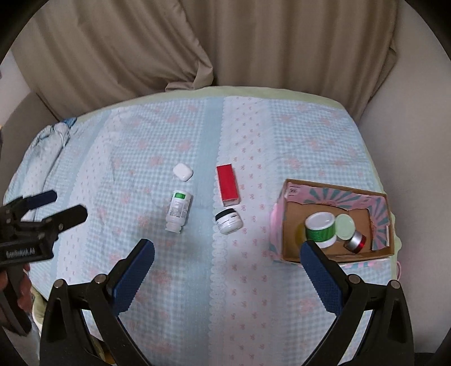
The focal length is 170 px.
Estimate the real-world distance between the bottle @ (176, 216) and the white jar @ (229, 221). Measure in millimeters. 133 mm
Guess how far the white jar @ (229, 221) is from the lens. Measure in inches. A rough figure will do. 15 in
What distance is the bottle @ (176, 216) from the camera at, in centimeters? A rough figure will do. 41 cm
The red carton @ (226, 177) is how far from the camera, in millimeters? 453 mm
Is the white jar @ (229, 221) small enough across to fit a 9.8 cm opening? yes
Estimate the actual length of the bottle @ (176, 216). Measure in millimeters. 106 mm
